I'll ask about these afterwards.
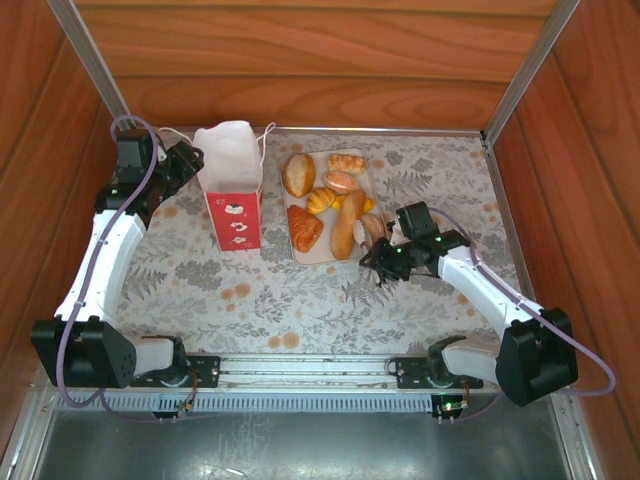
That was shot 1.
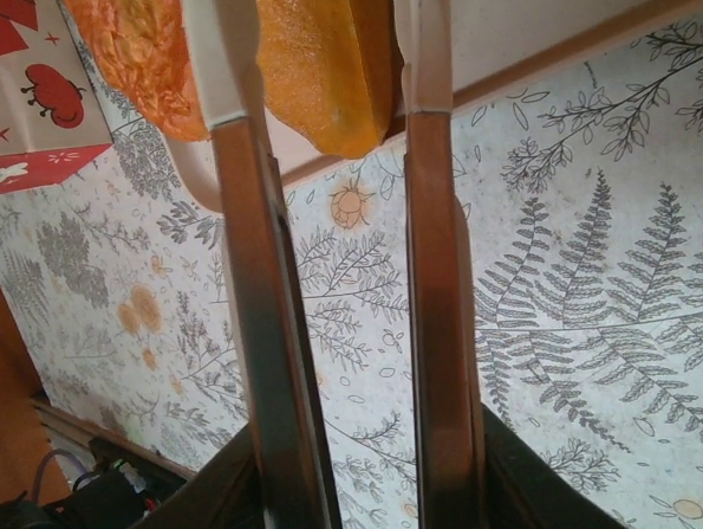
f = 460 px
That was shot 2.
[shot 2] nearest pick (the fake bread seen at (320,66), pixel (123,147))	the fake bread seen at (320,66)
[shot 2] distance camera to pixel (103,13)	0.20 metres
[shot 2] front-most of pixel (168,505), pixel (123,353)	pixel (168,505)
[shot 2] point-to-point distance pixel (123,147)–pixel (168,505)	0.30 metres
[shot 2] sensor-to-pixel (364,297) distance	0.22 metres
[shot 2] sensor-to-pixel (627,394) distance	0.16 metres
